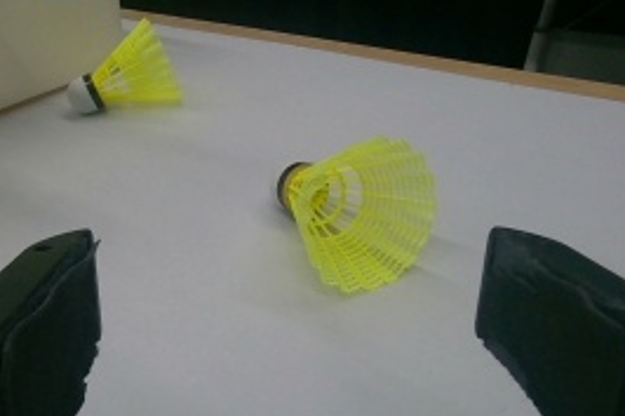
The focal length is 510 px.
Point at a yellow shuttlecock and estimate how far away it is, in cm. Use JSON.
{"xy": [358, 200], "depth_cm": 25.6}
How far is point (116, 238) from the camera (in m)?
0.25
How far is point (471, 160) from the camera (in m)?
0.31
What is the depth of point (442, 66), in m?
0.48
